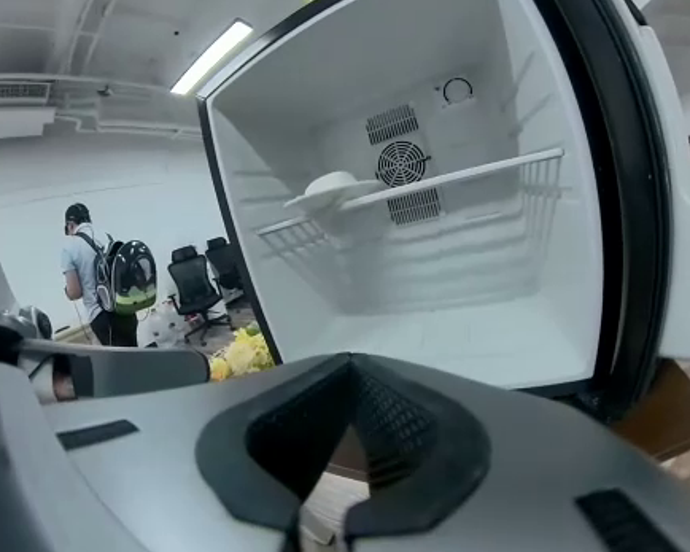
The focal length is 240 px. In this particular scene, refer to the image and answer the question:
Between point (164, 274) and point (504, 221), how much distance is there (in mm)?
3930

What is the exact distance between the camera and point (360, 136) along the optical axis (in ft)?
1.244

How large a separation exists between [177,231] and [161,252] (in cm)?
38.5

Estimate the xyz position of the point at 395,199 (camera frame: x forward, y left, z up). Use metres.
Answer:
(0.397, -0.087, 0.131)

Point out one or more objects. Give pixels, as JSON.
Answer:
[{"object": "plate", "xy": [329, 186]}]

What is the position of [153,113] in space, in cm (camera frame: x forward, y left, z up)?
(258.2, 294.6, 230.8)

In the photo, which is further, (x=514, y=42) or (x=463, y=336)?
(x=463, y=336)

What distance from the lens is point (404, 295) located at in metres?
0.449

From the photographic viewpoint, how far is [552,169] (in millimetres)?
168

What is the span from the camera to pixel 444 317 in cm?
36.5

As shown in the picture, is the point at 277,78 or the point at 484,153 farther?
the point at 484,153

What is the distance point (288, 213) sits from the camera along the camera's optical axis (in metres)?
0.376

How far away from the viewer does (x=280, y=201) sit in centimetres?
36.2

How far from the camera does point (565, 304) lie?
0.210 m

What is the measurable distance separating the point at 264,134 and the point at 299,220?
0.178 metres

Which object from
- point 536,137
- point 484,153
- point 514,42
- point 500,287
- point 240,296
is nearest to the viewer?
point 514,42

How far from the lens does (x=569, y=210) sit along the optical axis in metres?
0.159

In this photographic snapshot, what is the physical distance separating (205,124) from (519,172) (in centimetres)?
44.6
